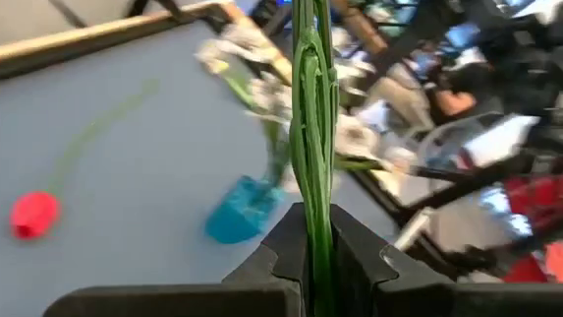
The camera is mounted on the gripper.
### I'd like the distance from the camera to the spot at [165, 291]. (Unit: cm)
3.5 centimetres.

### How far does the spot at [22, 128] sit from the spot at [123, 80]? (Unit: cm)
17.3 centimetres.

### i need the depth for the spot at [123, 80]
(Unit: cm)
52.0 centimetres.

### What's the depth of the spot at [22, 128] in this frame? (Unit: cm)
38.4 centimetres.

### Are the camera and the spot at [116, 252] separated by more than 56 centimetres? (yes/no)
No.

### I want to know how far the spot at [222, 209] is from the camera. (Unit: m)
0.428 metres.

